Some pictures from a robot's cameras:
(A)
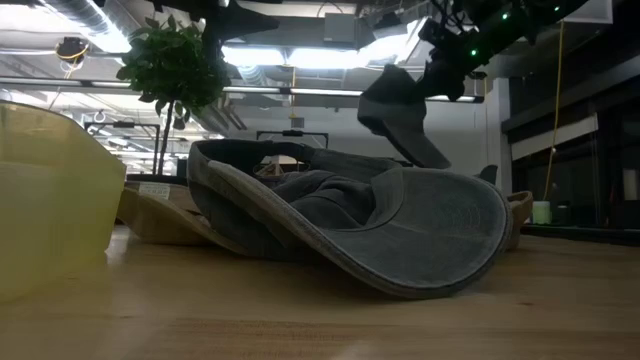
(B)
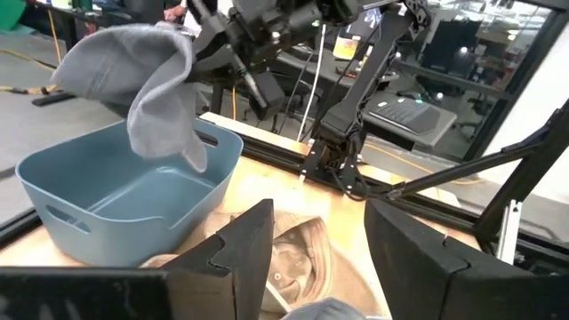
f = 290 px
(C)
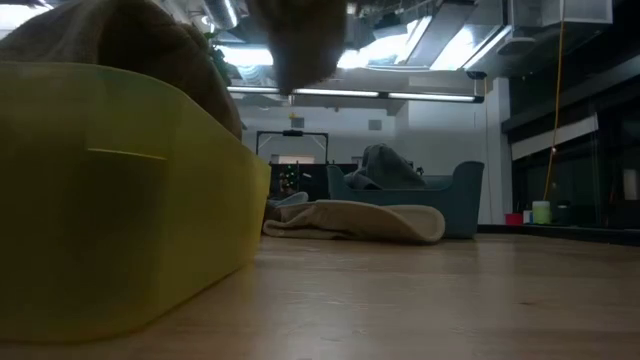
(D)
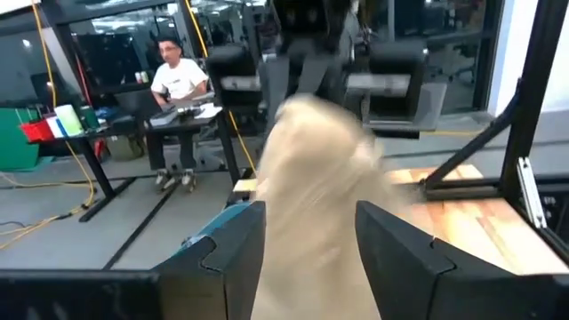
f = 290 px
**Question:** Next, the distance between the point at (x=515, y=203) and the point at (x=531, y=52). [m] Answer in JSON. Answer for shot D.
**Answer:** {"answer_m": 0.35}

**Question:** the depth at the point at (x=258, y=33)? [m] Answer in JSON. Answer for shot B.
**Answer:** {"answer_m": 0.32}

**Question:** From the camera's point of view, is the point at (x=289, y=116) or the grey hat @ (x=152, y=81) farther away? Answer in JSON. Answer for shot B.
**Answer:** {"answer": "point at (x=289, y=116)"}

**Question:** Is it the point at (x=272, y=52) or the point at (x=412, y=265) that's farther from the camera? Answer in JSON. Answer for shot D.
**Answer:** {"answer": "point at (x=272, y=52)"}

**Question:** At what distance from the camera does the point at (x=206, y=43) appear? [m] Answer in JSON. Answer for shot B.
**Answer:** {"answer_m": 0.33}

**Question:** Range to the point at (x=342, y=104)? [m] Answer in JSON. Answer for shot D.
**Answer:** {"answer_m": 0.25}

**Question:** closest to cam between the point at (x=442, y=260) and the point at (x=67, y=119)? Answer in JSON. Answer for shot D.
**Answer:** {"answer": "point at (x=442, y=260)"}

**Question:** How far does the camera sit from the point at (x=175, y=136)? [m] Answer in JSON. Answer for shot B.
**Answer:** {"answer_m": 0.31}

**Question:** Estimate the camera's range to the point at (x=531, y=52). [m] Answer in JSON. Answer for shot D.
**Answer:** {"answer_m": 0.55}

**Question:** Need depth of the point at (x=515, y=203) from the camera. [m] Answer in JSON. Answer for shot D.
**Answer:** {"answer_m": 0.68}

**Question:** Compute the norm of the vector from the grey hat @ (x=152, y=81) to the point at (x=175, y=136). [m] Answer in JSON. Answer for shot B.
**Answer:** {"answer_m": 0.06}

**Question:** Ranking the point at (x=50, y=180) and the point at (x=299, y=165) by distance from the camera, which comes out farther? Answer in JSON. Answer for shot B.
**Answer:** {"answer": "point at (x=299, y=165)"}

